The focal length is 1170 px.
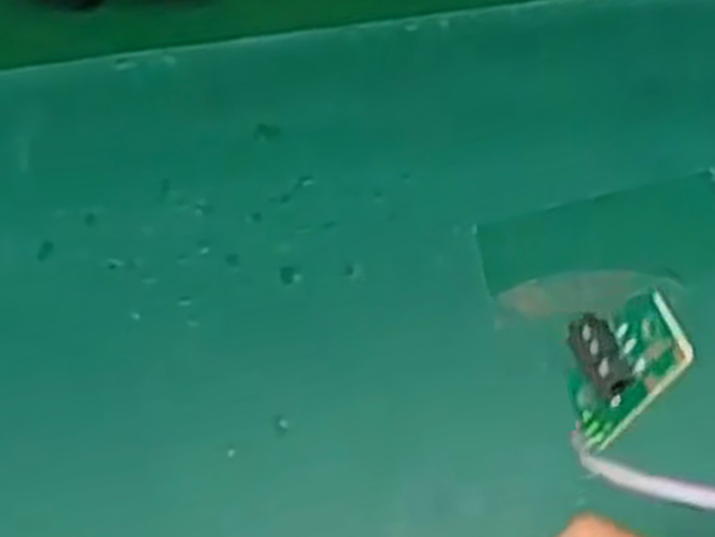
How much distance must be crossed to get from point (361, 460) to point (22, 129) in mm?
207

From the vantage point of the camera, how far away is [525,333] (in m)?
0.444

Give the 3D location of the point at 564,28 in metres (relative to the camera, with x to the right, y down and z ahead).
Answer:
(0.088, -0.102, 0.494)

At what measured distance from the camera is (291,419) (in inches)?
17.59

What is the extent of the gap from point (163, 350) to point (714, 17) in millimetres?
266

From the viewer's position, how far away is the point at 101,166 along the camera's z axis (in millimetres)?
502

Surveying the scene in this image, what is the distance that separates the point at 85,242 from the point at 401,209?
12.9 cm

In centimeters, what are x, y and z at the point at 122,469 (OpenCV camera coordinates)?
(-8.8, 7.6, 44.9)

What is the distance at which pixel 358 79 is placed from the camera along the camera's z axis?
49.7 centimetres

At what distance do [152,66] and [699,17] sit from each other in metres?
0.236

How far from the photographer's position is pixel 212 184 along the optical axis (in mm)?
493

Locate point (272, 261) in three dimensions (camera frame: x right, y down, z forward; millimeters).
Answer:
(-34, -3, 475)

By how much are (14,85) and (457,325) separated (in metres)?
0.222

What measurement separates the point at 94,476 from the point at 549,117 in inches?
9.07

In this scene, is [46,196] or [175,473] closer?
[175,473]

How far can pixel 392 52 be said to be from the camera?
0.498 m

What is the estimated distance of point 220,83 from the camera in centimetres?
50.8

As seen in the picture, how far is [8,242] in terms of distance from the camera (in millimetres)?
492

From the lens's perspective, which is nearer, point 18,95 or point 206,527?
point 206,527

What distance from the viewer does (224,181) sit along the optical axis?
0.492 metres
